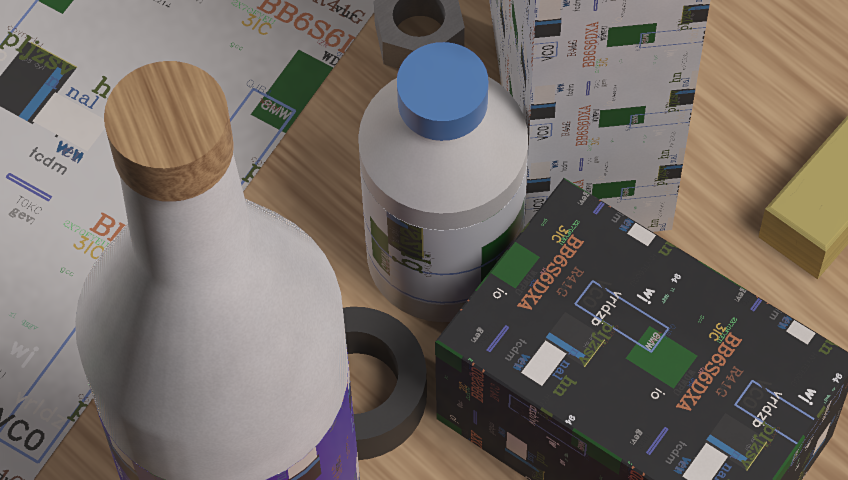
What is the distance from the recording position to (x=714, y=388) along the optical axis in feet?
2.662

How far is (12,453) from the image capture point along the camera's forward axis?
0.877 meters

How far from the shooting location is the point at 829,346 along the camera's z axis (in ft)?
2.683

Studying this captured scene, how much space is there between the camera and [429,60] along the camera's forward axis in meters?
0.806

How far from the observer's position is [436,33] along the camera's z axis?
936mm

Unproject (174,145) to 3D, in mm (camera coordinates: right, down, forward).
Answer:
(-60, -23, 589)

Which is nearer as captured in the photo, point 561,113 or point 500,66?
point 561,113

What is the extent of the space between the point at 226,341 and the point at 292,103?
0.973 ft

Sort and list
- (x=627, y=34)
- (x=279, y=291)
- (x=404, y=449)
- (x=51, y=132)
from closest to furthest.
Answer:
(x=279, y=291) < (x=627, y=34) < (x=404, y=449) < (x=51, y=132)

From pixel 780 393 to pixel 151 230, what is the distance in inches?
10.73

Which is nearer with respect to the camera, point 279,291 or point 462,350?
point 279,291

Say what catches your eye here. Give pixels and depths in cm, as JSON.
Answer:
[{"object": "bottle", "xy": [440, 180], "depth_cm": 81.6}]

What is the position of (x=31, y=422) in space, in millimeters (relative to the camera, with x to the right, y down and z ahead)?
(-141, 66, 883)

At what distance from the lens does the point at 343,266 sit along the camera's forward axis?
91.0 centimetres

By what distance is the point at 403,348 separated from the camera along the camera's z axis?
87.4cm

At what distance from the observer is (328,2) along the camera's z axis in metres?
0.963

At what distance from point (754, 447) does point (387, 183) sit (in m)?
0.150

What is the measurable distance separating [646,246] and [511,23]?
0.313 ft
